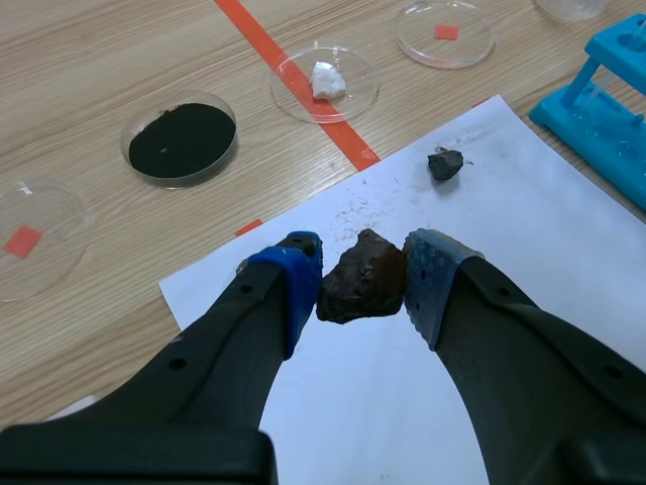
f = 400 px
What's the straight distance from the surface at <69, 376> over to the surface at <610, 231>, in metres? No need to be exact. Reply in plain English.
As the crow flies, the surface at <69, 376> to the surface at <610, 231> is 0.36 m.
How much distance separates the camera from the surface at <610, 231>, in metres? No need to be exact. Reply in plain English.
Along the camera's viewing axis, the surface at <610, 231> is 0.27 m out.
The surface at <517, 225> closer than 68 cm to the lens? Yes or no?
yes
